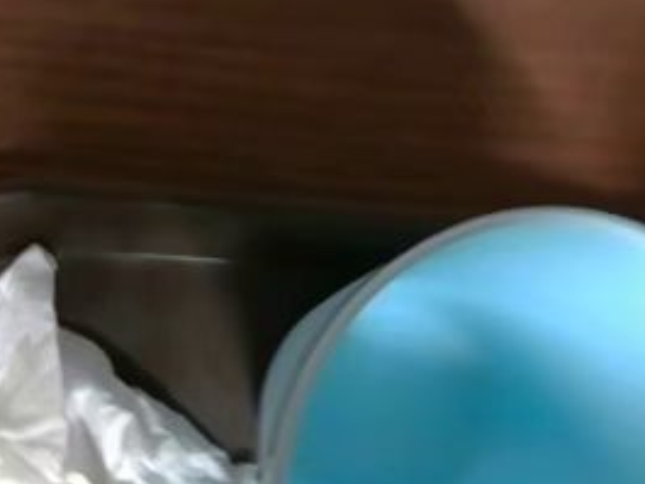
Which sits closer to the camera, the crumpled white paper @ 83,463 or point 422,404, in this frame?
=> crumpled white paper @ 83,463
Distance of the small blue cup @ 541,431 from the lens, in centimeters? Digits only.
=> 16.1
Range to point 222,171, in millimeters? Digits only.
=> 183
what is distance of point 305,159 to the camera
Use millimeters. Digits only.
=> 187
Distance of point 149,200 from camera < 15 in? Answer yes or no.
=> Yes.
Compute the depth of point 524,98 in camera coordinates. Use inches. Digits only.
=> 7.9
